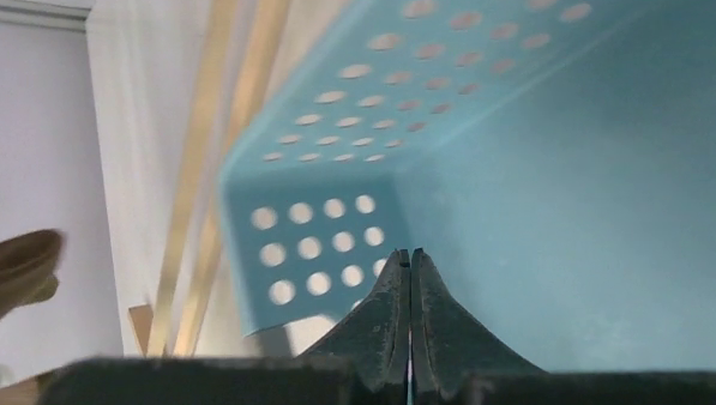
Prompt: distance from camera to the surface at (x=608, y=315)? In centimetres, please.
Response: 16.1 centimetres

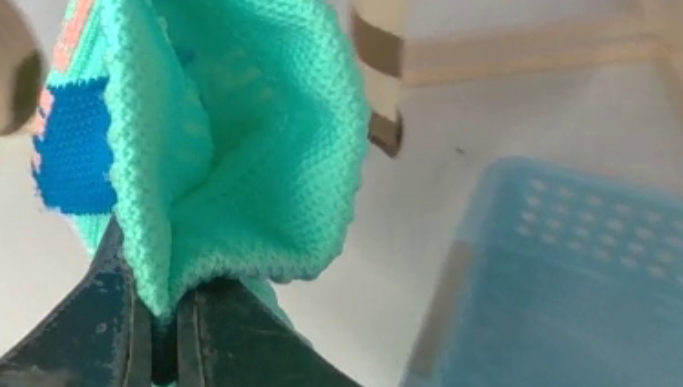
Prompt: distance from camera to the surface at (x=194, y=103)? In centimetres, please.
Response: 11.4 centimetres

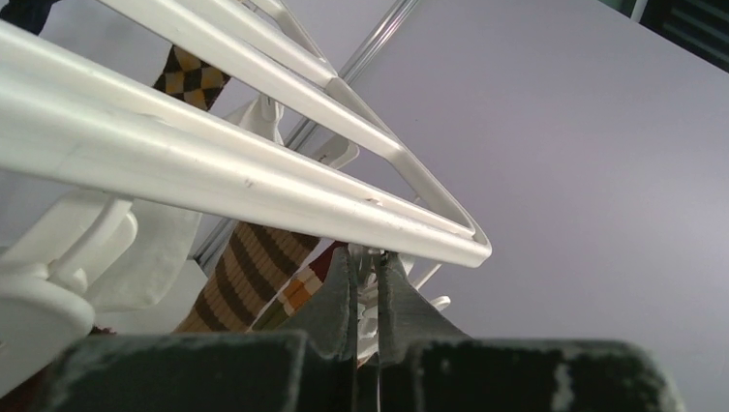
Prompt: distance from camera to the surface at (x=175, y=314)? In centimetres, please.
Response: 76.7 centimetres

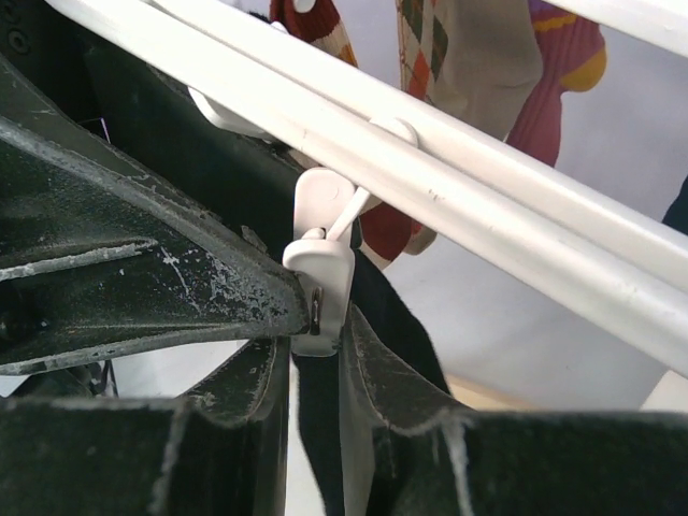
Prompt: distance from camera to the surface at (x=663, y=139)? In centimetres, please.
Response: 56.2 centimetres

